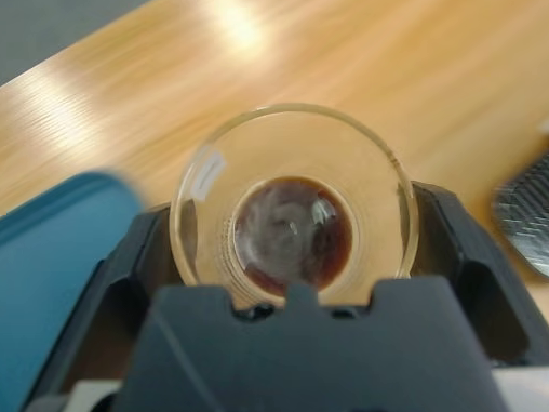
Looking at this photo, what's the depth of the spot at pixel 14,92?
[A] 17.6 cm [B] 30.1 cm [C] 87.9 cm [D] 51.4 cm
[B] 30.1 cm
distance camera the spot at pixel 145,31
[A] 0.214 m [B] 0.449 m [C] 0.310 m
[C] 0.310 m
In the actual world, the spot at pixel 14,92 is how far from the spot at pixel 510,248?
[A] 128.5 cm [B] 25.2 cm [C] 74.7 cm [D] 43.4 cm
[D] 43.4 cm
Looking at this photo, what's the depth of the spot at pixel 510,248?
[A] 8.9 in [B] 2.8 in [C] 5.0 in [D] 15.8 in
[A] 8.9 in
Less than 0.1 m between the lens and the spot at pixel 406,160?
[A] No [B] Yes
[A] No
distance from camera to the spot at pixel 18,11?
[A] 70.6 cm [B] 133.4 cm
[B] 133.4 cm
